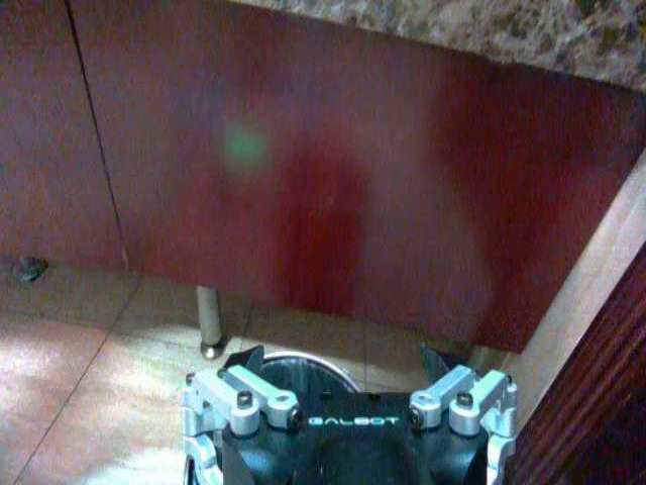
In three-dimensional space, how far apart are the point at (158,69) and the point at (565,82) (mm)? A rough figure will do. 527
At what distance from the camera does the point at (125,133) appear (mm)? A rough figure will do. 487
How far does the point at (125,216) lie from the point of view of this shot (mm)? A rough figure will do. 554
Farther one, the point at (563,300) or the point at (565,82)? point at (563,300)
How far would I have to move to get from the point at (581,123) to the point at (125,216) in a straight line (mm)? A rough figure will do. 692
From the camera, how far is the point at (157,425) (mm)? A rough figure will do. 654
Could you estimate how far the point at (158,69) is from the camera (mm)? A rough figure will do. 441
